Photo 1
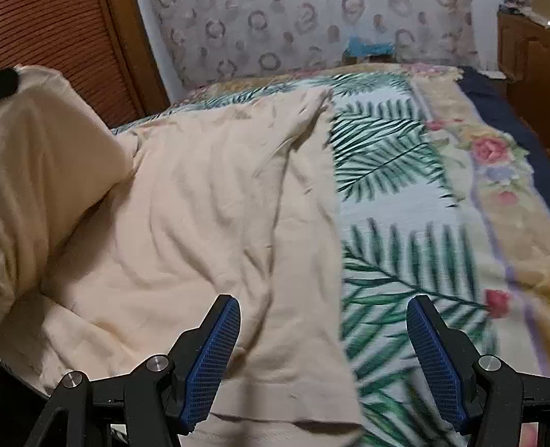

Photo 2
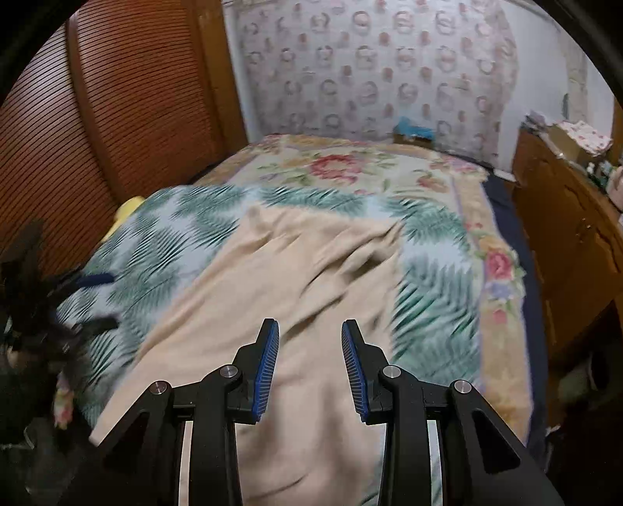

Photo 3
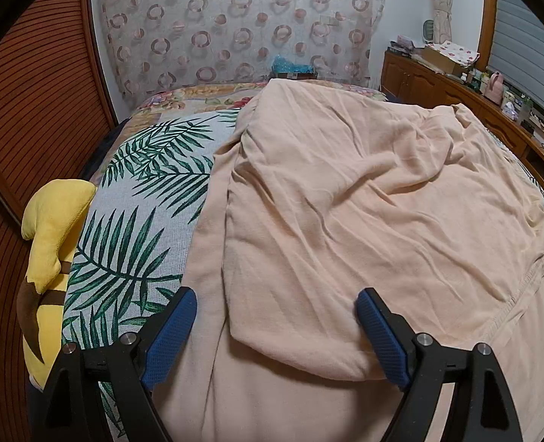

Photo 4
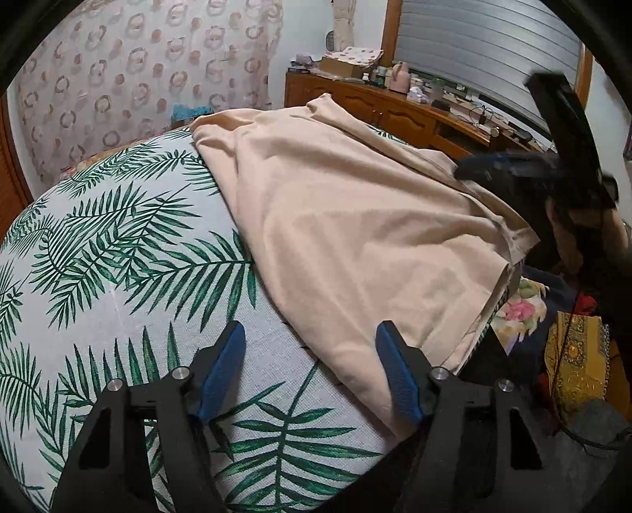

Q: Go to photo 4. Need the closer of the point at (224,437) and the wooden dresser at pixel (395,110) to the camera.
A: The point at (224,437)
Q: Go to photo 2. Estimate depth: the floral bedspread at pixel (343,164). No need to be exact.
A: 40in
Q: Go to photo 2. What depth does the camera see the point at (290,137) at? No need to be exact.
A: 50in
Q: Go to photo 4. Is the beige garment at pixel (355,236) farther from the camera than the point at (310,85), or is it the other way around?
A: The point at (310,85)
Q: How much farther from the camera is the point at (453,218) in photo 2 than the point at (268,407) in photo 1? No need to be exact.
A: 6in
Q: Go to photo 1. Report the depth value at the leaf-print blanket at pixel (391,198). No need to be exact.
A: 9in
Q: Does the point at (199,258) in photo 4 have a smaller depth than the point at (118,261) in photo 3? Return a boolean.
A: False
